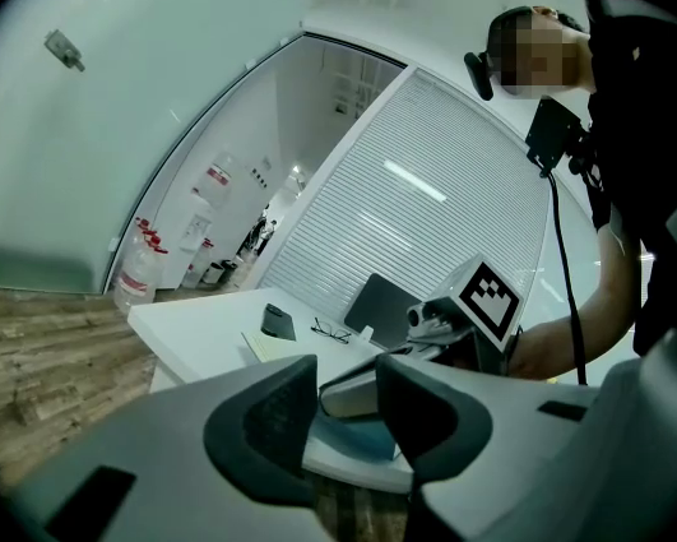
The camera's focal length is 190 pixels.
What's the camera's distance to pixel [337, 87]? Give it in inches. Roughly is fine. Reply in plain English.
The distance from the camera to pixel [337, 87] is 84 in.
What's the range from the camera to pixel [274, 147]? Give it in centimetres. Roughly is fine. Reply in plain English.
The distance between the lens and pixel [274, 147] is 205 cm.
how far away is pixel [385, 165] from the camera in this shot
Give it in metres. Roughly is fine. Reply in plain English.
In this image, the depth of pixel [385, 165] is roughly 0.81 m.
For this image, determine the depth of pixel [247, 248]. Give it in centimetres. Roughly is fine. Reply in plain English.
Relative to the camera, pixel [247, 248] sits at a depth of 307 cm.
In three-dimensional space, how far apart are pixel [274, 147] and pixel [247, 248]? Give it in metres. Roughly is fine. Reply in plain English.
Taking depth into account, pixel [274, 147] and pixel [247, 248] are 1.69 m apart.
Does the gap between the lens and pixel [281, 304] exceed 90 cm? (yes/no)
No
